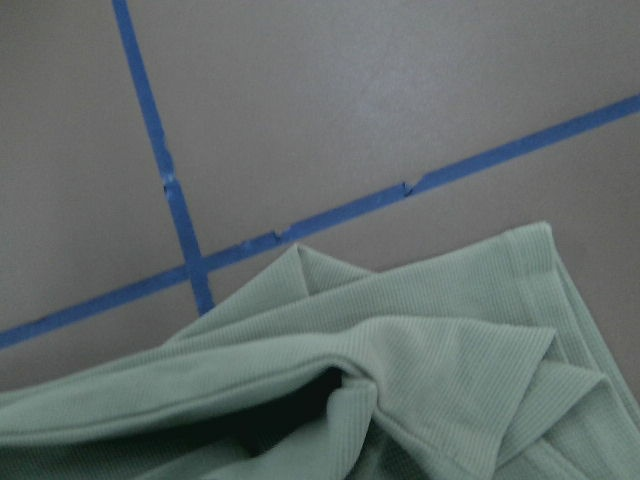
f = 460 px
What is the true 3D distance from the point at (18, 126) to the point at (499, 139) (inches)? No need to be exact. 12
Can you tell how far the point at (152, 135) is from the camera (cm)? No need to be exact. 29
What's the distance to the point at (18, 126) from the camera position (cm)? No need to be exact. 30
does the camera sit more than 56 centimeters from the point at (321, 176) no
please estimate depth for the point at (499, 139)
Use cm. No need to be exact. 26
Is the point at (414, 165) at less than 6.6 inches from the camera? no
